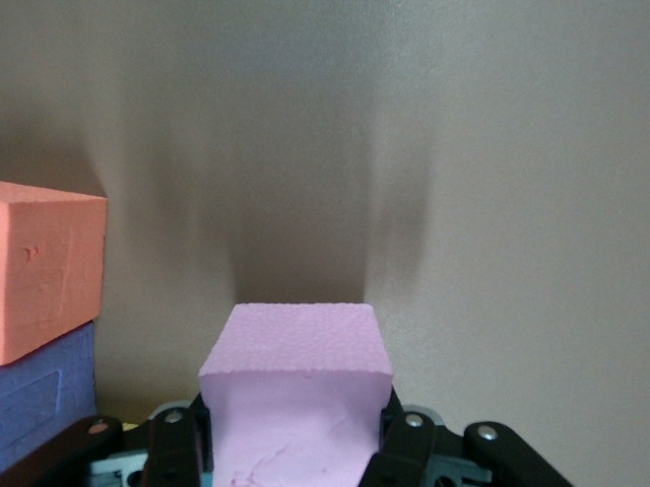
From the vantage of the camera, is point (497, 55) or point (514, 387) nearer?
point (497, 55)

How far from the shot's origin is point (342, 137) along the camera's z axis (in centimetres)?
18.2

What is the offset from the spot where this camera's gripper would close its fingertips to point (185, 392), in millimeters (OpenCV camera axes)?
(-65, 14, 42)

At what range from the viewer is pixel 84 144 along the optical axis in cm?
18.7

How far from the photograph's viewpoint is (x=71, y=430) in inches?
4.17

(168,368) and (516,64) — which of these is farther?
(168,368)

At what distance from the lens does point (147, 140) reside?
185 millimetres

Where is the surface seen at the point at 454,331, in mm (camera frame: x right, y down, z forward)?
(63, 41, 195)

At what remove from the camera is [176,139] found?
7.27 inches

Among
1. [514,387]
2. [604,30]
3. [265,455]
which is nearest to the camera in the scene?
[265,455]

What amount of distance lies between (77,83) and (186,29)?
58mm

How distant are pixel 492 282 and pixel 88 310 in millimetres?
197

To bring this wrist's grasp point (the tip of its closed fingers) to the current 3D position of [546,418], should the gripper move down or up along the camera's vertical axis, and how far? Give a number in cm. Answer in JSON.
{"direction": "down", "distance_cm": 2.6}

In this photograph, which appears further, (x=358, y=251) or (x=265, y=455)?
(x=358, y=251)

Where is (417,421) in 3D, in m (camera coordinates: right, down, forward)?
(0.026, 0.051, 0.114)

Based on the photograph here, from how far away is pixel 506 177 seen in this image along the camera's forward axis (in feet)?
0.598

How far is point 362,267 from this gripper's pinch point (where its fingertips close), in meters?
0.065

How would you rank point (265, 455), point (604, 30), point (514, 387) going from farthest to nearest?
point (514, 387), point (604, 30), point (265, 455)

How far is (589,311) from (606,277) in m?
0.019

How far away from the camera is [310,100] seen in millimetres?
180

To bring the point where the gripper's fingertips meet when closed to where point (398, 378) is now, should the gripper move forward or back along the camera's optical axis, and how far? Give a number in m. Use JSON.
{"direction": "forward", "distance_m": 0.036}

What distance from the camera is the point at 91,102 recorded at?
0.183m

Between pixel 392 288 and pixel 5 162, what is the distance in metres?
0.198

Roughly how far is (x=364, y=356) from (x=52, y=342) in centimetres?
14.2

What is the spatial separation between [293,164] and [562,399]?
179 millimetres

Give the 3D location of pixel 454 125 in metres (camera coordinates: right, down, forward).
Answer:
(0.058, -0.056, 0.179)

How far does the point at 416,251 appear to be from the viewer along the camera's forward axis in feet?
0.621
